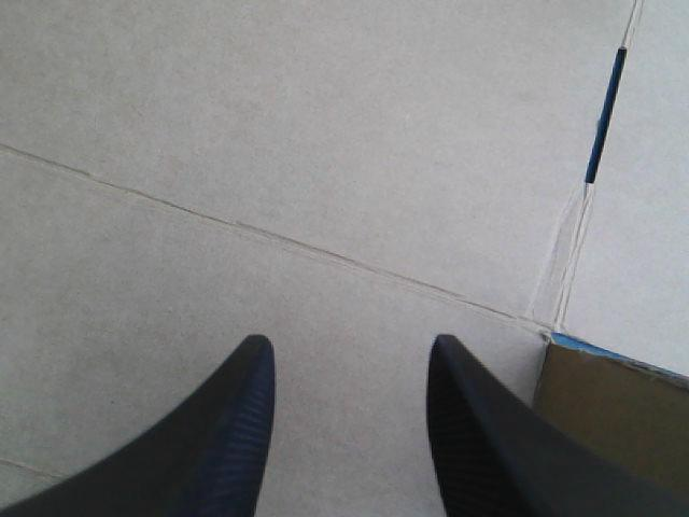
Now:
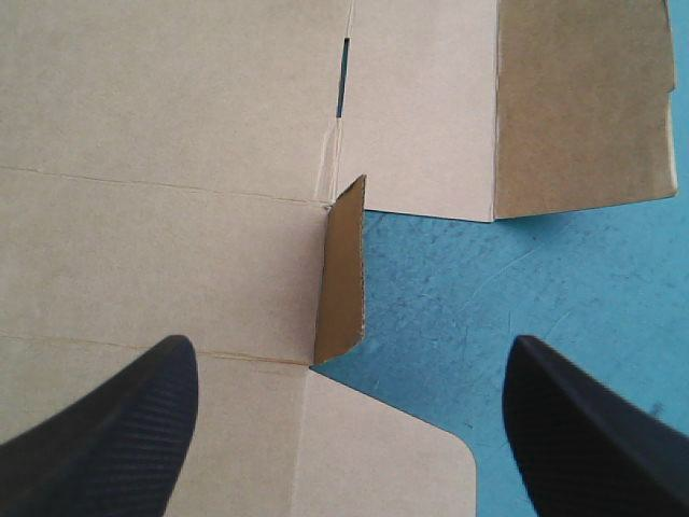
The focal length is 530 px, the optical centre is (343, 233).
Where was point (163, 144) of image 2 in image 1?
[298, 170]
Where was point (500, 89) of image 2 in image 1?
out of view
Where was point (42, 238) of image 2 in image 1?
[80, 293]
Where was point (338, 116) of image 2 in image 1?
[588, 181]
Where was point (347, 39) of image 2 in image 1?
[622, 50]
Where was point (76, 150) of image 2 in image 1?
[160, 151]
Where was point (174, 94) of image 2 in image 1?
[331, 87]
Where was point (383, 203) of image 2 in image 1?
[635, 344]
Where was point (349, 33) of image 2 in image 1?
[627, 41]
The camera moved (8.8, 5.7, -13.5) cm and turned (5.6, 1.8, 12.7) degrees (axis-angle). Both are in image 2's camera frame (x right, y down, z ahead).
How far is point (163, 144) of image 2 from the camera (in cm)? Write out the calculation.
Same point in image 1: (298, 170)
Lens distortion: small
Corrected for the turn = (298, 170) rotated by (-5.6, -1.8, -12.7) degrees = (275, 235)
Shift in x = 275 - 163 = 112 px
Pixels from centre = 275 - 343 = -68 px
Depth = (focal length × move right - pixels from centre × move ahead) / shift = (530 × 8.8 - (-68) × (-13.5)) / 112 = (4664 - 918) / 112 = 3746 / 112 = 33.4 cm
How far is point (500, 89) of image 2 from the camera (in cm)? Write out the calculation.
Same point in image 1: out of view, so can't triangulate
Depth by eye ≈ 36.2 cm
